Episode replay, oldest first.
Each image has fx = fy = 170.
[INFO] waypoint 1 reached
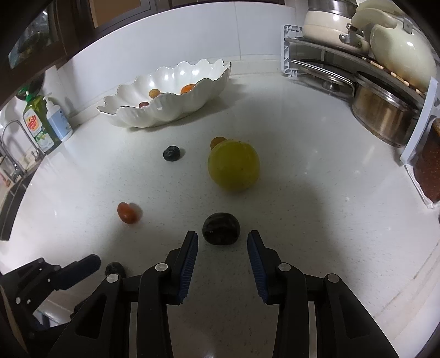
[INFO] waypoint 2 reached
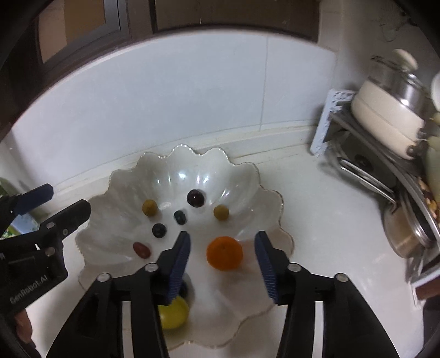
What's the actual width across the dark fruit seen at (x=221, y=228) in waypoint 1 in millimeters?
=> My estimate is 29 millimeters.
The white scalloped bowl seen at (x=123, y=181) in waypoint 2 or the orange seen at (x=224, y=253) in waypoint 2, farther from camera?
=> I'd go with the white scalloped bowl.
